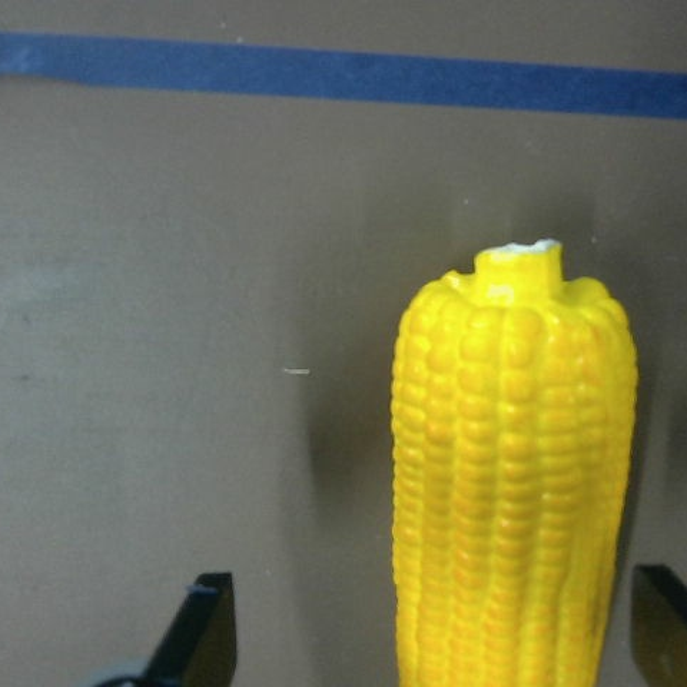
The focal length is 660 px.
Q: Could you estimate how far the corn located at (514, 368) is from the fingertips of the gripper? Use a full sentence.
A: Measured from the fingertips, the corn located at (514, 368) is 6.6 centimetres away.
